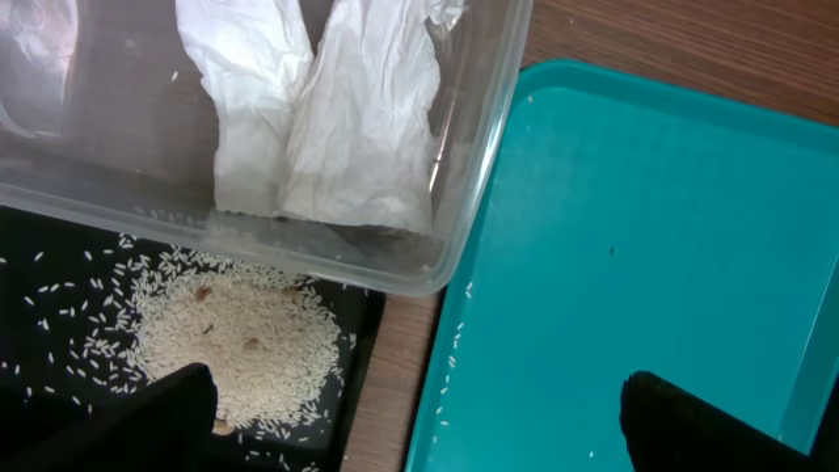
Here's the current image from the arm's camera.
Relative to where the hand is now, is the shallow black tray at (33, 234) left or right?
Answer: Left.
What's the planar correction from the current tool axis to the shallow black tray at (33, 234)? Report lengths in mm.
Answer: Left: 254 mm, then down: 48 mm.
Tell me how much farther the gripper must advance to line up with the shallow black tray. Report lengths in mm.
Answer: Approximately 179 mm.
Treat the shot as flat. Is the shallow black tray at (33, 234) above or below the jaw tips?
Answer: Above.
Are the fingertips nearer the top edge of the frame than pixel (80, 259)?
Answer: No.
